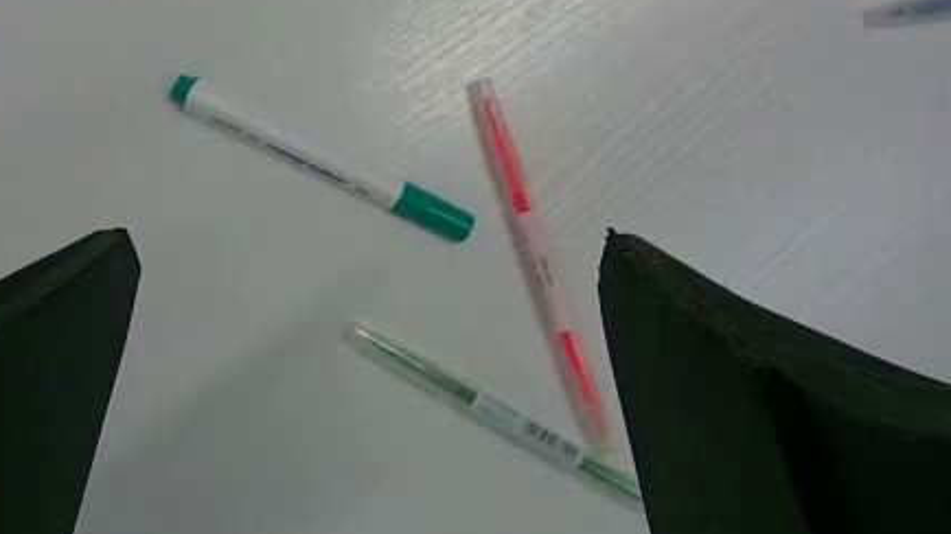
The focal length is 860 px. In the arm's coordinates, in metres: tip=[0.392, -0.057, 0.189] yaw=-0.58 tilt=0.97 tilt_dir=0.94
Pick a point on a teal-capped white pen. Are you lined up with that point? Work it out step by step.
Teal-capped white pen: at (321, 163)
Spot straight below the gripper: (341, 242)
Gap right in the image ~ -0.008 m
Gap up in the image ~ 0.030 m
Image right, in the arm's axes = (cos(yaw), sin(yaw)) = (cos(-0.58), sin(-0.58)) = (0.836, -0.548)
Image up, in the arm's axes = (-sin(yaw), cos(yaw)) = (0.548, 0.836)
Move = gap right * image right + gap up * image up = -0.008 * (0.836, -0.548) + 0.030 * (0.548, 0.836) = (0.010, 0.029) m
Goal = tip + move = (0.392, -0.057) + (0.010, 0.029) = (0.402, -0.028) m
Distance to move = sqrt(0.010**2 + 0.029**2) = 0.031 m
Lined up (within 0.02 m)? 0.031 >= 0.02, so no
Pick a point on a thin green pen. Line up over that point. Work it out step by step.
Thin green pen: at (494, 416)
Spot straight below the gripper: (341, 242)
Gap right in the image ~ 0.058 m
Gap up in the image ~ -0.066 m
Image right, in the arm's axes = (cos(yaw), sin(yaw)) = (cos(-0.58), sin(-0.58)) = (0.836, -0.548)
Image up, in the arm's axes = (-sin(yaw), cos(yaw)) = (0.548, 0.836)
Move = gap right * image right + gap up * image up = 0.058 * (0.836, -0.548) + (-0.066) * (0.548, 0.836) = (0.012, -0.087) m
Goal = tip + move = (0.392, -0.057) + (0.012, -0.087) = (0.404, -0.144) m
Distance to move = sqrt(0.012**2 + (-0.087)**2) = 0.088 m
Lined up before moving (within 0.02 m)? 0.088 >= 0.02, so no
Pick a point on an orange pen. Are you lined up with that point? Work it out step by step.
Orange pen: at (533, 261)
Spot straight below the gripper: (341, 242)
Gap right in the image ~ 0.073 m
Gap up in the image ~ -0.008 m
Image right, in the arm's axes = (cos(yaw), sin(yaw)) = (cos(-0.58), sin(-0.58)) = (0.836, -0.548)
Image up, in the arm's axes = (-sin(yaw), cos(yaw)) = (0.548, 0.836)
Move = gap right * image right + gap up * image up = 0.073 * (0.836, -0.548) + (-0.008) * (0.548, 0.836) = (0.057, -0.047) m
Goal = tip + move = (0.392, -0.057) + (0.057, -0.047) = (0.449, -0.104) m
Distance to move = sqrt(0.057**2 + (-0.047)**2) = 0.074 m
Lined up (within 0.02 m)? 0.074 >= 0.02, so no
